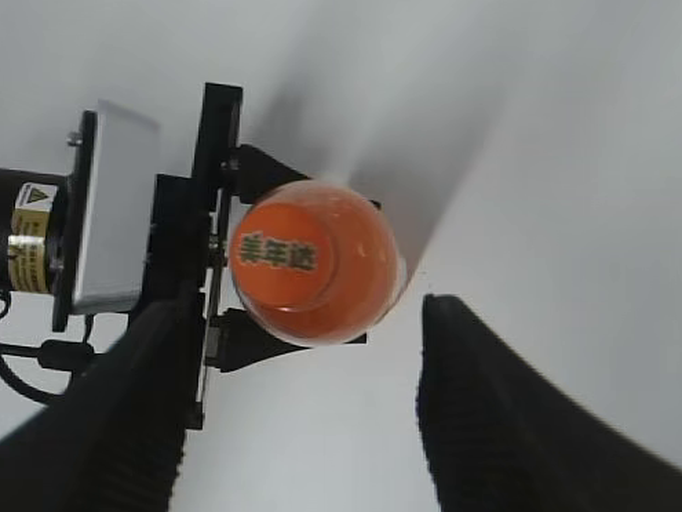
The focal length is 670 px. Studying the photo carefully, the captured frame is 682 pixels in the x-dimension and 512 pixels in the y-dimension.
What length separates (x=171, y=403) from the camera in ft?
0.35

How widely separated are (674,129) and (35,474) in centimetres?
41.5

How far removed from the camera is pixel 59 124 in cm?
46.4

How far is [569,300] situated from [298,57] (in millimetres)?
228

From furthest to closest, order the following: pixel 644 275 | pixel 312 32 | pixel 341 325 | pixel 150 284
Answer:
pixel 312 32, pixel 644 275, pixel 150 284, pixel 341 325

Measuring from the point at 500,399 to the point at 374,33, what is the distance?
0.38m

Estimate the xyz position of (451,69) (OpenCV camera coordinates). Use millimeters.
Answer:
(70, -118, 425)

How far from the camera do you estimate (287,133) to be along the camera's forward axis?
1.442ft

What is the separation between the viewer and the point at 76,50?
1.525ft

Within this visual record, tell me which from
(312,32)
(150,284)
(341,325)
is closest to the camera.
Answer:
(341,325)

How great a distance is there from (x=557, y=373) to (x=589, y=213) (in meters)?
0.10

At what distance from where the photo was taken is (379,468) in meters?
0.42

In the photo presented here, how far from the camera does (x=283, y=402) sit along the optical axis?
17.00 inches

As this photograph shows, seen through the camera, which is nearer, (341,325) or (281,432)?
(341,325)

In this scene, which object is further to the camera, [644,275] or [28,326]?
[28,326]

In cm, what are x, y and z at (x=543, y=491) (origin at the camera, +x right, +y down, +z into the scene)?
(1.9, 2.3, 6.9)

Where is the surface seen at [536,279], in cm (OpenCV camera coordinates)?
(11.6, 1.4, 41.2)

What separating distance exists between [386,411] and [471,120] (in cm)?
18.7

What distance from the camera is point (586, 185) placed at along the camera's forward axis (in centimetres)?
41.0

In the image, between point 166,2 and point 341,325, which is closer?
point 341,325

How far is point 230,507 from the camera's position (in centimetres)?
43.4

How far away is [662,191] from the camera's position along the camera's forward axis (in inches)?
15.90

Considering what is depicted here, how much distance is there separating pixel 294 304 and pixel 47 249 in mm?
155
